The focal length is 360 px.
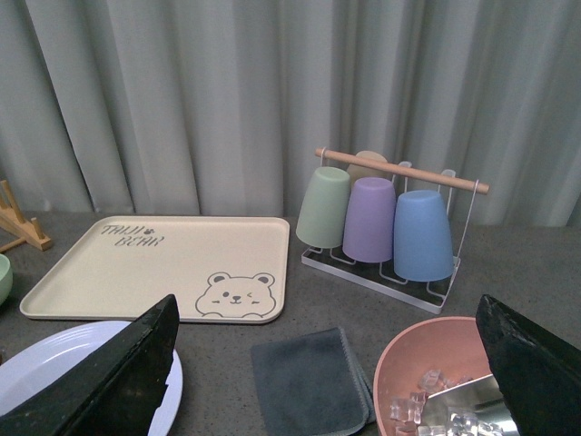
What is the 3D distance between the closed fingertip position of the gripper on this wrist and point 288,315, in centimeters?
42.3

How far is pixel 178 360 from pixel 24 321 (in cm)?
26.9

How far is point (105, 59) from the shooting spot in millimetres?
623

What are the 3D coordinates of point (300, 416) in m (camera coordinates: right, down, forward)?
(0.010, 0.201, 0.372)

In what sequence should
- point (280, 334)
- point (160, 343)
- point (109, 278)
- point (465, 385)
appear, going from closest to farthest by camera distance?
1. point (160, 343)
2. point (465, 385)
3. point (280, 334)
4. point (109, 278)

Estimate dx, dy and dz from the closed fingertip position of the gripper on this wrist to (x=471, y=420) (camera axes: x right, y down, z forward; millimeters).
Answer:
(153, 154, 219)

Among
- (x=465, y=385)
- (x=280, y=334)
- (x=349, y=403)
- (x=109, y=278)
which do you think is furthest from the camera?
(x=109, y=278)

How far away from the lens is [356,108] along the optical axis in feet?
2.211

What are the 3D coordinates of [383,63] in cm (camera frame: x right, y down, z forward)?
(15.7, -27.0, 61.0)

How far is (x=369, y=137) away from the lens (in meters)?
0.681

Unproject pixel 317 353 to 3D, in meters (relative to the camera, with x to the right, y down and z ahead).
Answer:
(0.032, 0.160, 0.439)

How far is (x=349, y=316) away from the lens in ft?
1.663

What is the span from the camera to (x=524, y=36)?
0.579 meters

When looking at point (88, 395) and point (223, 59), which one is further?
point (223, 59)

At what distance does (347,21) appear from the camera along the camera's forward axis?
585 mm

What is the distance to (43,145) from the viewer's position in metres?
0.687

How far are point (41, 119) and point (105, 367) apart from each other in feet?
2.477

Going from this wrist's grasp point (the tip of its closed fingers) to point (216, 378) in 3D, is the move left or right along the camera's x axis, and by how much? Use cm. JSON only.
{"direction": "left", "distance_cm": 9.5}

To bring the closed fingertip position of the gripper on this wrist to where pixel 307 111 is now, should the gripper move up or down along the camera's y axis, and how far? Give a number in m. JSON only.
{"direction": "up", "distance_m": 0.223}

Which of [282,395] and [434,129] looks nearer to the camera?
[282,395]

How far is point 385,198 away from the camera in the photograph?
484 millimetres

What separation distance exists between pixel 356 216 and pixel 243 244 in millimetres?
244

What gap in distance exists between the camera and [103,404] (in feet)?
0.220

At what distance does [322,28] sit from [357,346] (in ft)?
1.579

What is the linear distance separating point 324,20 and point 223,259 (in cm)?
42.1

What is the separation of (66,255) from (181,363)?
33.1 centimetres
